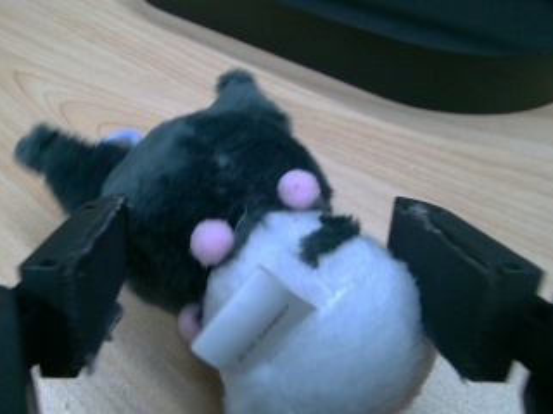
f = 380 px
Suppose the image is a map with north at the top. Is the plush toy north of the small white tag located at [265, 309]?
yes
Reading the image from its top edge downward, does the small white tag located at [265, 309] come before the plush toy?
no
